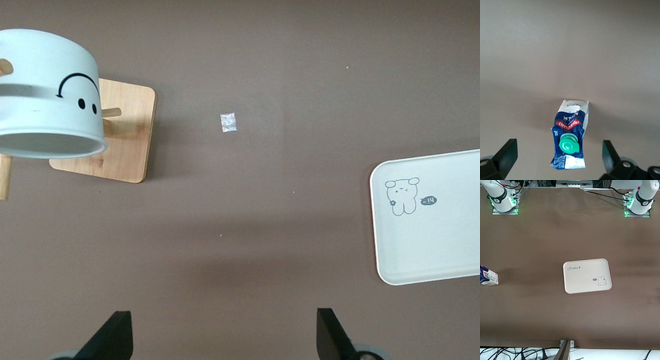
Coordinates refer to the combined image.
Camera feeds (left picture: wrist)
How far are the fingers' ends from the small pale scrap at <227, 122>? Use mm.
410
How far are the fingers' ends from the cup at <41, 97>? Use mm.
217
